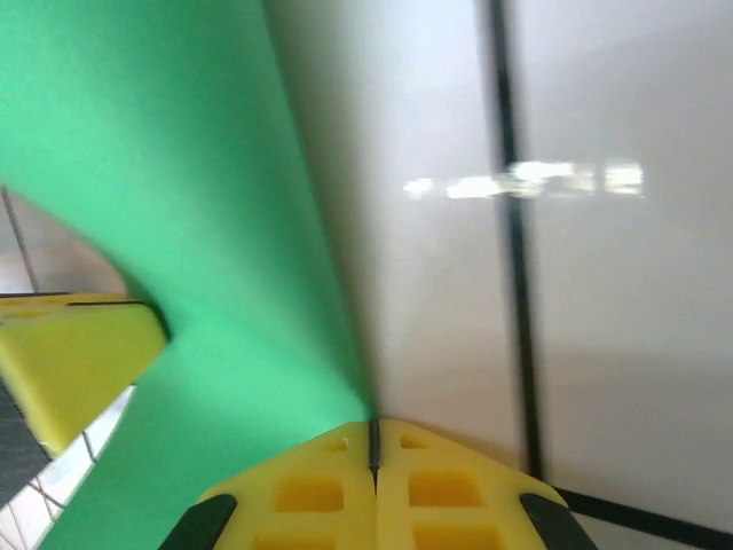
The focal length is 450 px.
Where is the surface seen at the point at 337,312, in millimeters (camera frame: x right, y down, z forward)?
(-6, 6, 88)

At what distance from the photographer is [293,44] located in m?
0.080

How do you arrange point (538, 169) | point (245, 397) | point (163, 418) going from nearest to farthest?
point (538, 169), point (245, 397), point (163, 418)

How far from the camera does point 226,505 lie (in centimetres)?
6.1

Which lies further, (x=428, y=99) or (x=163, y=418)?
(x=163, y=418)

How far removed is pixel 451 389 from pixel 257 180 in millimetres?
53

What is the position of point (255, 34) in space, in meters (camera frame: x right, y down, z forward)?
(-0.019, -0.043, 0.079)

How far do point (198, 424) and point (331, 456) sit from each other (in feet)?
0.218

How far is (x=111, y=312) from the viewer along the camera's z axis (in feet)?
0.397

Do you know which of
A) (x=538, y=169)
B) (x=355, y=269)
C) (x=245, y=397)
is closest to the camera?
(x=538, y=169)

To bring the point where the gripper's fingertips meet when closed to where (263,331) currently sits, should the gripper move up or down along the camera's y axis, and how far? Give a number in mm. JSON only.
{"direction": "up", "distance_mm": 23}

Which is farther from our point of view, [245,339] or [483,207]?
[245,339]

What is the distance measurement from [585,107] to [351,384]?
0.203 ft

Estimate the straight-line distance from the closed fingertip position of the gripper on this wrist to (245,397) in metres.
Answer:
0.037

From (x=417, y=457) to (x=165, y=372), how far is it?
93 mm

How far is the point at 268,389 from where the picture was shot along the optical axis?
4.11 inches

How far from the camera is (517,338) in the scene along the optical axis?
0.236ft

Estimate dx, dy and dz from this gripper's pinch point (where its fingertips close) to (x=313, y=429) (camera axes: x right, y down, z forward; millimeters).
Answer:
(-14, -1, 8)

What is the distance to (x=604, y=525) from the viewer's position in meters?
0.072

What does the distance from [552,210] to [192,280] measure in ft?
0.258

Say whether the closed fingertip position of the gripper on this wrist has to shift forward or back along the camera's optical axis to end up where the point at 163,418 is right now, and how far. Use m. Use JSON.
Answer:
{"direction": "forward", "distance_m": 0.042}

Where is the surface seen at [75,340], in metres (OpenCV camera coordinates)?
(-0.073, 0.015, 0.113)

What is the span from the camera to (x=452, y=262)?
0.075m

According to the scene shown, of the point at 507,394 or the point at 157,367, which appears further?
the point at 157,367

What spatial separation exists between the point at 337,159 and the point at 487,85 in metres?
0.029

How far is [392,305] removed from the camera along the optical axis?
0.084 metres

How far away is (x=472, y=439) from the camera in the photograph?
82mm
